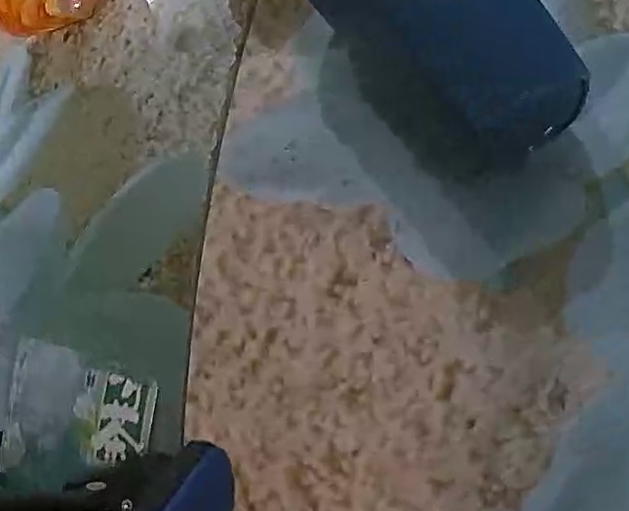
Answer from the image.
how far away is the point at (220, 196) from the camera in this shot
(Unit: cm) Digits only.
25.5
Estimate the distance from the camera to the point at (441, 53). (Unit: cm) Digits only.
17.2
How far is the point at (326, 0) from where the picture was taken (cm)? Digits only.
20.7
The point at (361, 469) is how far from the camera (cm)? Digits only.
20.3
